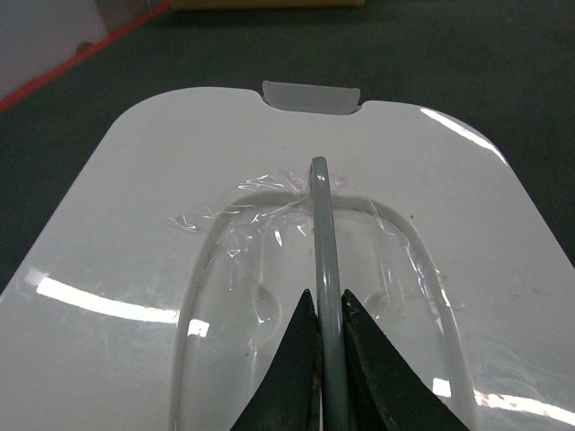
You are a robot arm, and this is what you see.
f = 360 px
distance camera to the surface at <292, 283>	14.2 cm
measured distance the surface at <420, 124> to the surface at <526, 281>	11.0 cm
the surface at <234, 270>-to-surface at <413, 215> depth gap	2.4 cm
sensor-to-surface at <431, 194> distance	17.7 cm
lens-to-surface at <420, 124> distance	21.6 cm
